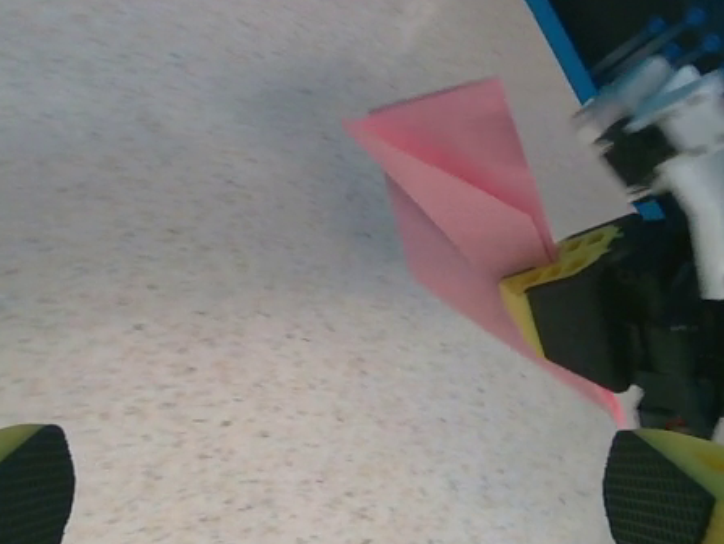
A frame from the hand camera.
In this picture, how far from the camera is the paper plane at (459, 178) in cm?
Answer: 28.8
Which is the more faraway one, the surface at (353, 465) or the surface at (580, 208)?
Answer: surface at (580, 208)
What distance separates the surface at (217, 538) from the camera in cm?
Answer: 33.9
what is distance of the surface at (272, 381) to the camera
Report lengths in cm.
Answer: 39.1
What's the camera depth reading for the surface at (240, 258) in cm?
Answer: 41.0
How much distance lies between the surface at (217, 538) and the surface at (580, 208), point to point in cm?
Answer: 48.7
